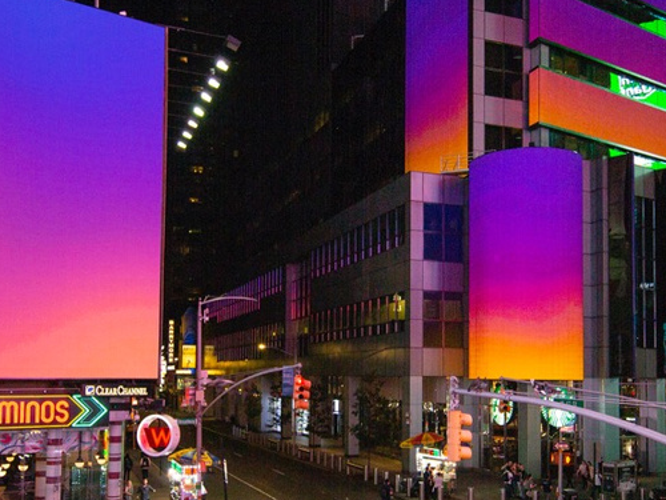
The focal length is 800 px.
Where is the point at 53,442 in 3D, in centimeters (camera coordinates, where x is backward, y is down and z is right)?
(-2736, 653, -943)

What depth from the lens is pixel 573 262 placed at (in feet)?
147

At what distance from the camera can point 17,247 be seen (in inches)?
1041

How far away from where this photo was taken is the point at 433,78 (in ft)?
180

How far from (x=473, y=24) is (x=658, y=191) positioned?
1529cm

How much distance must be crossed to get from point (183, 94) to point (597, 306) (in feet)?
83.2

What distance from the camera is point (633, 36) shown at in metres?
54.2

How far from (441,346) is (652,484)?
1399 cm

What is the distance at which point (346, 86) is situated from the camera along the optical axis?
73.1 metres

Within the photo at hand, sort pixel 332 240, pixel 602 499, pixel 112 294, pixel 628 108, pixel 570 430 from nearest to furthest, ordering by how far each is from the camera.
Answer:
pixel 112 294 → pixel 602 499 → pixel 570 430 → pixel 628 108 → pixel 332 240

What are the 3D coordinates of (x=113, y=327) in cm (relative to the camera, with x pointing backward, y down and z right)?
(-2774, 267, -747)

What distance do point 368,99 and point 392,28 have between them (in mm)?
6391

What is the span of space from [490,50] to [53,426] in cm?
3646

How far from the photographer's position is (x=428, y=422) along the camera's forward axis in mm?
48269

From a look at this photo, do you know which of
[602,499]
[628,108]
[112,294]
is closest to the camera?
[112,294]

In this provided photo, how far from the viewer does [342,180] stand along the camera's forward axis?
72.5 m

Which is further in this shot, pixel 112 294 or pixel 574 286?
pixel 574 286

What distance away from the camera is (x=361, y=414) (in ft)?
179

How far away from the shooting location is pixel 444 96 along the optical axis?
53.3 m

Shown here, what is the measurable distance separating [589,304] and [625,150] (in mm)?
13959

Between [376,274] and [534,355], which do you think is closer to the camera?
[534,355]

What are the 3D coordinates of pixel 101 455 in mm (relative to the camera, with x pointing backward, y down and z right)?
(-28790, 7368, -8228)

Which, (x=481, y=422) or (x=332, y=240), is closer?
(x=481, y=422)
